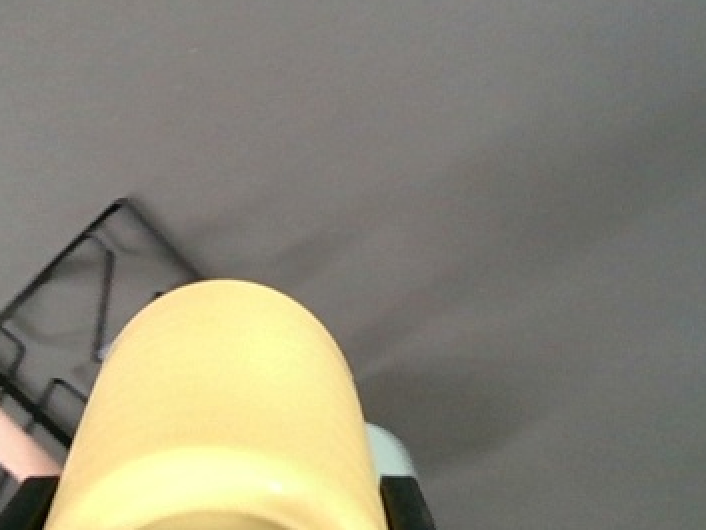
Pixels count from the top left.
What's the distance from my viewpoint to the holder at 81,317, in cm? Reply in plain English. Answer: The depth of the holder at 81,317 is 44.3 centimeters.
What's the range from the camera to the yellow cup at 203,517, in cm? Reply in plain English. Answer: The estimated depth of the yellow cup at 203,517 from the camera is 11.3 centimeters.
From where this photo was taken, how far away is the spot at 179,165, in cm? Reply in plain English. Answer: The z-distance from the camera to the spot at 179,165 is 43.4 centimeters.
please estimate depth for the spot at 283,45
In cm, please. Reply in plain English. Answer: The camera sees the spot at 283,45 at a depth of 43.0 centimeters.
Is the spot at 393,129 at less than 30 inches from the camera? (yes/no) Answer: Yes.
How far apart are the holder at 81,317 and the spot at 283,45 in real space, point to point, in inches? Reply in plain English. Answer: The vector from the holder at 81,317 to the spot at 283,45 has a length of 7.7 inches.
